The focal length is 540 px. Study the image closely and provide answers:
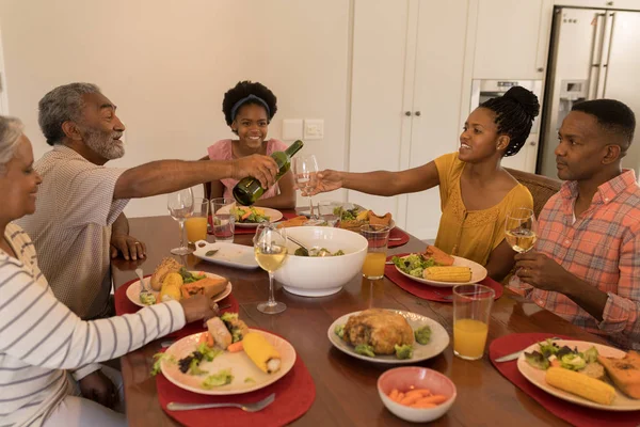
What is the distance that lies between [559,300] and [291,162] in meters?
0.99

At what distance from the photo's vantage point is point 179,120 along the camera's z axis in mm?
3479

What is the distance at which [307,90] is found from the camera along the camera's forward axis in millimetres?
3697

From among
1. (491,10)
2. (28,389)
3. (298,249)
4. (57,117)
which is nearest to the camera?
(28,389)

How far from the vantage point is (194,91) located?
3.47m

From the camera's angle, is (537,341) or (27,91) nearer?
(537,341)

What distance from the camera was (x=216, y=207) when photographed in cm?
196

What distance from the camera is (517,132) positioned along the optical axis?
2.07 metres

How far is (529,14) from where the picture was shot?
13.5 ft

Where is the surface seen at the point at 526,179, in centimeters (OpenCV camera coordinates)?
(93, -15, 246)

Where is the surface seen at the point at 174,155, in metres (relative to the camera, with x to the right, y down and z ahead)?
(-0.94, -0.38, 3.53)

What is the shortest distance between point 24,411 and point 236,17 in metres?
2.82

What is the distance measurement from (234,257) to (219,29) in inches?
86.5

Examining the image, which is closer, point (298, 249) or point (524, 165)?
point (298, 249)

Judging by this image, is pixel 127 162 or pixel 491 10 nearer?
pixel 127 162

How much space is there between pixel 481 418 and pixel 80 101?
5.12 ft

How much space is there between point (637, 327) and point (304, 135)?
2620 mm

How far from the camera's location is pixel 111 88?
3293 millimetres

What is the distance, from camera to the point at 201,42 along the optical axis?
11.2ft

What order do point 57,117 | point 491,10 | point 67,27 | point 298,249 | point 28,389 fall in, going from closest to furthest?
1. point 28,389
2. point 298,249
3. point 57,117
4. point 67,27
5. point 491,10

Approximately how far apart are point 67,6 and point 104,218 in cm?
207

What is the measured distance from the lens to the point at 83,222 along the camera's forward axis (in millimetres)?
1641

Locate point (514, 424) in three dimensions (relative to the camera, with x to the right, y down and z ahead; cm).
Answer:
(33, 36, 92)
